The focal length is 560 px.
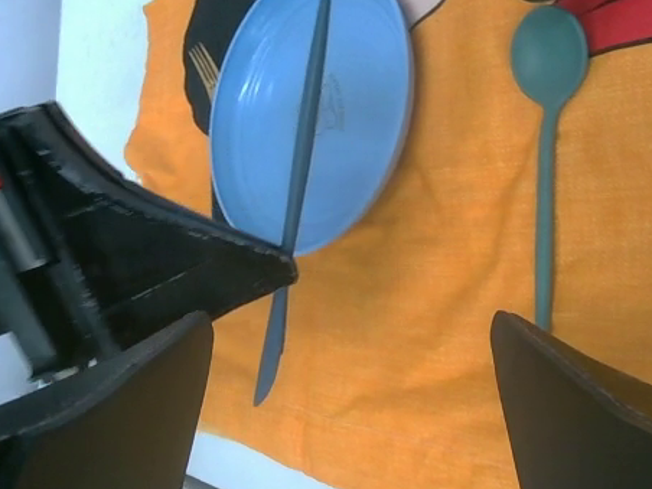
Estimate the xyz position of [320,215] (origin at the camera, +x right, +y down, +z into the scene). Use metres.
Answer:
(-0.003, -0.019, 0.378)

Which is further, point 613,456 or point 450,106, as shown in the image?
point 450,106

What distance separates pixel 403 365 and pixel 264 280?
0.12m

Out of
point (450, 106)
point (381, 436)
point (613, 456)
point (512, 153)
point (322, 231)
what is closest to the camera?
point (613, 456)

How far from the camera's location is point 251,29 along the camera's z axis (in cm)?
42.2

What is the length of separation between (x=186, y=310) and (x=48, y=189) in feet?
0.22

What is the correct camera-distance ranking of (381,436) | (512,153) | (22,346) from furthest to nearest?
(381,436)
(512,153)
(22,346)

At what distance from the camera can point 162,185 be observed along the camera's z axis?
0.54m

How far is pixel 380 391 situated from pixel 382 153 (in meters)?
0.14

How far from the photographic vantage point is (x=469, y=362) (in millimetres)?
291

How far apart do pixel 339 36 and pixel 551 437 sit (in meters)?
0.33

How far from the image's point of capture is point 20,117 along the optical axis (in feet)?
0.61

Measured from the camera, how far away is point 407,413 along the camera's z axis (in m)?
0.32

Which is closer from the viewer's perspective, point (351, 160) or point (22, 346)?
point (22, 346)

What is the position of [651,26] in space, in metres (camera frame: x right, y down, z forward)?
(0.139, -0.093, 0.234)

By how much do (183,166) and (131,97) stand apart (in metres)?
0.16

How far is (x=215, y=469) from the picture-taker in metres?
0.47

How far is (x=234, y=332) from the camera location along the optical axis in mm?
452

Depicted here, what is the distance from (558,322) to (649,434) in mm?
203

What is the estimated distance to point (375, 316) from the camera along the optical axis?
340 mm

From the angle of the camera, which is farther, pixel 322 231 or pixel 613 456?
pixel 322 231

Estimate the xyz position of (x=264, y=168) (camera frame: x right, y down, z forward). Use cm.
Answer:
(-4.5, -5.7, 42.4)

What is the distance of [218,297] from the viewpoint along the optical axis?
0.23m
